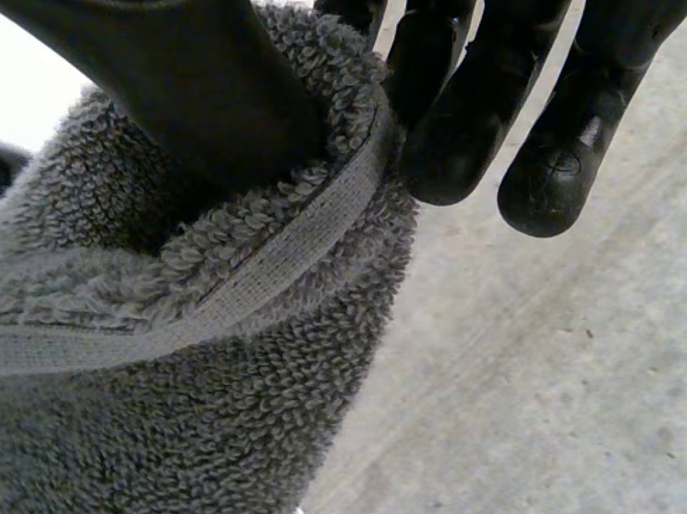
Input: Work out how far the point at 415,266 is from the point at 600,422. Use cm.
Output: About 29.3 centimeters
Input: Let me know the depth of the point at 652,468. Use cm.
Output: About 58.0 centimeters
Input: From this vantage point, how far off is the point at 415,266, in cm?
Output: About 75.2 centimeters
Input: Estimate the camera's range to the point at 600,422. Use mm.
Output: About 612 millimeters
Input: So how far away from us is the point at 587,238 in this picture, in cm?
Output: About 66.1 centimeters
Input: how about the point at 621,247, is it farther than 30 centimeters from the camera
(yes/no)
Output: Yes
